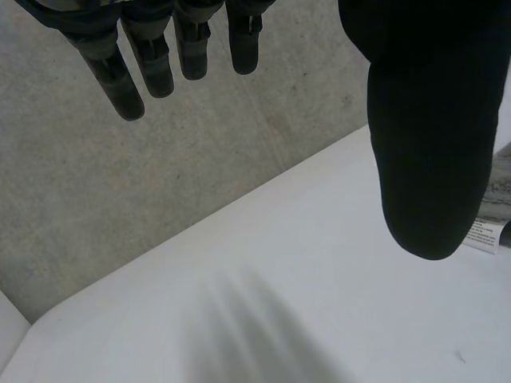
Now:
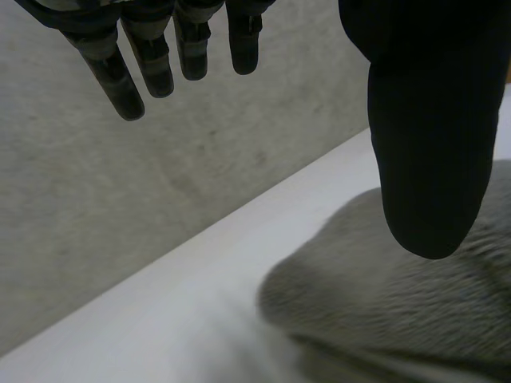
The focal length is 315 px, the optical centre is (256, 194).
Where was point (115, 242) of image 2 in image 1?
[218, 171]
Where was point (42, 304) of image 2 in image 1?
[162, 219]
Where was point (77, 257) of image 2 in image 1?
[189, 182]
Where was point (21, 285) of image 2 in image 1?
[146, 202]
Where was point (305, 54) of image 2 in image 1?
out of view
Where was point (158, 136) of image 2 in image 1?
[257, 75]
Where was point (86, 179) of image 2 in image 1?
[197, 112]
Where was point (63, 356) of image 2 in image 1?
[192, 256]
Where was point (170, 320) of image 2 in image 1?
[287, 230]
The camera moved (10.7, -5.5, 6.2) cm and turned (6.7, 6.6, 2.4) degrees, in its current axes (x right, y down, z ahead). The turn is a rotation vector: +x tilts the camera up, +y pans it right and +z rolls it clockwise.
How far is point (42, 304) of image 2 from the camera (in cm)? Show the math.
In image 1: (162, 219)
Lens distortion: small
Without the rotation = (162, 219) rotated by (-6.7, -6.6, -2.4) degrees = (121, 264)
Parallax in x = 121 − 42 = 79 px
Pixels from centre = 121 − 256 = -135 px
Depth = (focal length × move right − pixels from centre × move ahead) ÷ parallax = (315 × 10.7 − (-135) × 6.2) ÷ 79 = (3370.5 − (-837)) ÷ 79 = 4207.5 ÷ 79 = 53.3 cm
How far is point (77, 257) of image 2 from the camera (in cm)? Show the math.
In image 1: (189, 182)
Lens distortion: small
Without the rotation = (189, 182) rotated by (-6.7, -6.6, -2.4) degrees = (150, 223)
Parallax in x = 150 − 77 = 73 px
Pixels from centre = 150 − 256 = -106 px
Depth = (focal length × move right − pixels from centre × move ahead) ÷ parallax = (315 × 10.7 − (-106) × 6.2) ÷ 73 = (3370.5 − (-657.2)) ÷ 73 = 4027.7 ÷ 73 = 55.2 cm
